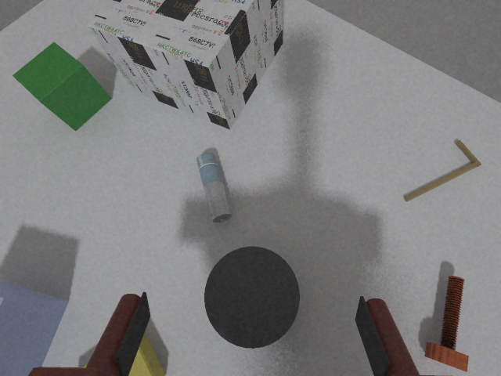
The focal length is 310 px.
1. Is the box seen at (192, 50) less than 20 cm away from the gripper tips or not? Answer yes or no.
yes
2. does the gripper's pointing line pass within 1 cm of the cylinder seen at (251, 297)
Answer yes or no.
no
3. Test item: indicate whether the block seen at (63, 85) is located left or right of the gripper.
left
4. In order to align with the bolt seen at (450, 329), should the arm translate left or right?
right
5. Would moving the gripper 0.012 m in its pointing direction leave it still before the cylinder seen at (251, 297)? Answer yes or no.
yes
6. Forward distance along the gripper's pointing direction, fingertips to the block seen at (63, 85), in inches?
approx. 5.8 in
